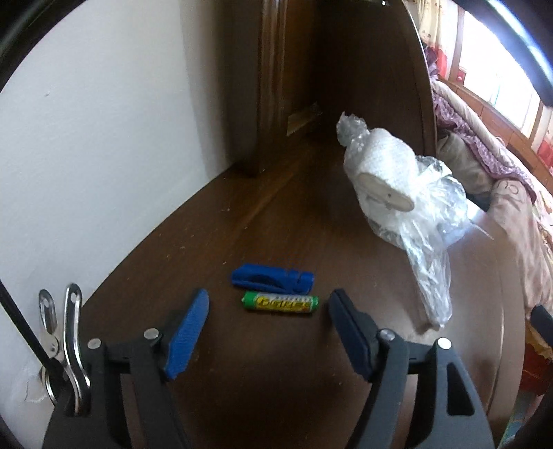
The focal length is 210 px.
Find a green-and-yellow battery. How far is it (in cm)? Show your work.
Pixel: (280, 302)
Endpoints: (241, 300), (318, 306)
Size in the image = sqrt((318 - 241)^2 + (306 - 300)^2) = 77 px
Real size ≈ 4.6 cm
Distance from the camera = focal length * real size / size in the image = 210 * 4.6 / 77 = 12.5 cm
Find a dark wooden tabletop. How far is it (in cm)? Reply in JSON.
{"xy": [277, 373], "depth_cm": 10.0}
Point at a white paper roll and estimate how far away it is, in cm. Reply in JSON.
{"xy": [387, 173], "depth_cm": 13.3}
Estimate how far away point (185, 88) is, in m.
0.12
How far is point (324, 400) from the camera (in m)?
0.09
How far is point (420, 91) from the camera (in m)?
0.17
